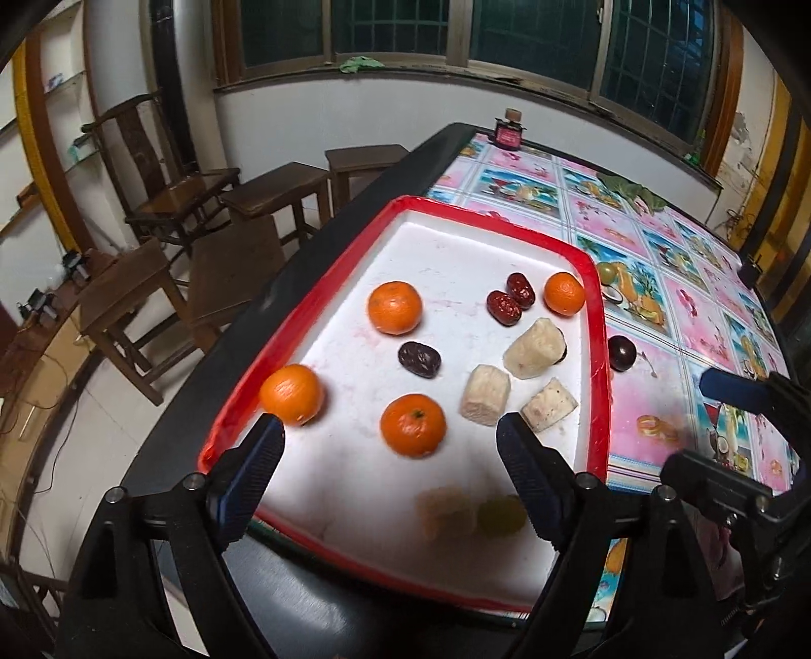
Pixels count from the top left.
Relative to the camera, where is the small jar? Axes are x right, y down, z forward; units are centimeters. (24.1, -40.2, 50.6)
Tell me the coordinates of the dark date in the camera's frame of reference, where the axes are x right, y down, z forward, in centimeters. (1.8, 1.7, 19.2)
